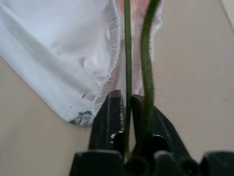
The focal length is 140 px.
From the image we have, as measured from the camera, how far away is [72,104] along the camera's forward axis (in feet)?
0.513

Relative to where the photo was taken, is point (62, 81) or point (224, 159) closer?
point (224, 159)

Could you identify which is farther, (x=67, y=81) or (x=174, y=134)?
(x=67, y=81)

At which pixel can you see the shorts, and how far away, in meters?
(54,47), 0.159 meters

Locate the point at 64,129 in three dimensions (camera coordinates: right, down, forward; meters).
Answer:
(-0.053, 0.044, 0.149)

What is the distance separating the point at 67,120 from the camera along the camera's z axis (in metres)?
0.151

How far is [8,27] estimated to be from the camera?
0.498 ft

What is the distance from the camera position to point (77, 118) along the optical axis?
0.507 feet

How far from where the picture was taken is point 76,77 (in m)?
0.162

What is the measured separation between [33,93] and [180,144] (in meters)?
0.144

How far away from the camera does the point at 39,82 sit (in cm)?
14.9

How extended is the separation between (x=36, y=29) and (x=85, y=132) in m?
0.126

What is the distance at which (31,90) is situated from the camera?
0.149m

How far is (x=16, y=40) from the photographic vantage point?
0.499 feet

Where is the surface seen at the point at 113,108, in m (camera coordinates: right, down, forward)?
(-0.001, 0.011, 0.075)

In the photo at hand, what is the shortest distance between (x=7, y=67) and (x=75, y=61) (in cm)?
7.0

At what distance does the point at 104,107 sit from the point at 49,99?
0.096 metres

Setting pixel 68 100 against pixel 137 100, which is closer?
pixel 137 100
